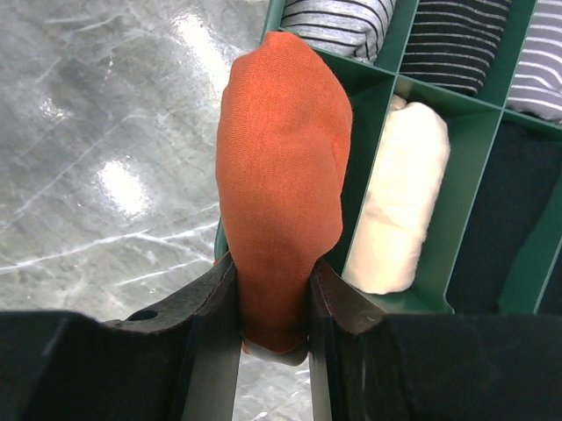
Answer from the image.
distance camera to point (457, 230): 7.0 inches
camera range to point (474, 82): 6.8 inches
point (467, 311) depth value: 7.8 inches
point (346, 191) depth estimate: 7.1 inches
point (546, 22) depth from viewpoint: 6.9 inches
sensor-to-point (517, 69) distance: 6.8 inches
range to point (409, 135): 6.9 inches
